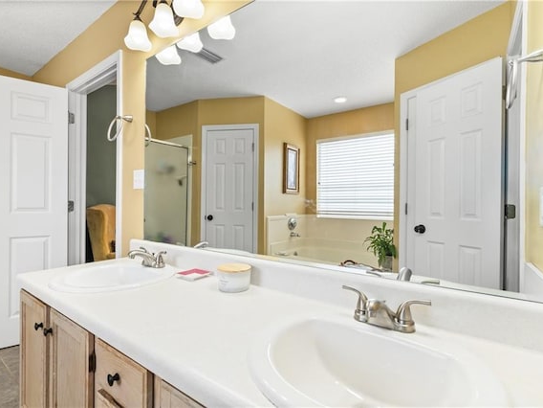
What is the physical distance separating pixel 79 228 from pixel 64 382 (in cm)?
176

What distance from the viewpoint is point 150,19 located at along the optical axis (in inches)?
67.1

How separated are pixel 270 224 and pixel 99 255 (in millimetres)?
1881

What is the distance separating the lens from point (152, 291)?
3.53 feet

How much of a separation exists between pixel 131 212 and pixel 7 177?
1189 mm

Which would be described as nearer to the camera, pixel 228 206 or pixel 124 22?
pixel 228 206

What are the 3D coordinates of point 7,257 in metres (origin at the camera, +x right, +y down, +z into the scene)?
(-1.97, 0.39, 2.16)

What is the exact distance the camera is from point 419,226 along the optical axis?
91 centimetres

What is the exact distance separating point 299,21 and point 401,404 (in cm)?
127

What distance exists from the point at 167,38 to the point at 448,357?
1.85m

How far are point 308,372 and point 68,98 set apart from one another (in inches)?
109

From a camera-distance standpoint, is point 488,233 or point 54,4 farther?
point 54,4

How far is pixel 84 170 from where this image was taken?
2.48 meters

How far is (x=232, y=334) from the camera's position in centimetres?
73

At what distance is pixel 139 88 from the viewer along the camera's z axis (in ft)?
5.79

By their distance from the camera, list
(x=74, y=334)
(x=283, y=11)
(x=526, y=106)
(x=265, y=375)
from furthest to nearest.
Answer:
(x=283, y=11) > (x=74, y=334) > (x=526, y=106) > (x=265, y=375)

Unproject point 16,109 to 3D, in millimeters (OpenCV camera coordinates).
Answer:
(-1933, -714, 2201)

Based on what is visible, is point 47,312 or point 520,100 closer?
point 520,100

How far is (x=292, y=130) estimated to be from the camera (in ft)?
3.96

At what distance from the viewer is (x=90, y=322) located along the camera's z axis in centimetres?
84

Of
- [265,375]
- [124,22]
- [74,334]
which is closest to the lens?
[265,375]

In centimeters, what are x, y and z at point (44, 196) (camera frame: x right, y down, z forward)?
(-179, -6, 230)

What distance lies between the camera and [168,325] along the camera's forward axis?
786 mm
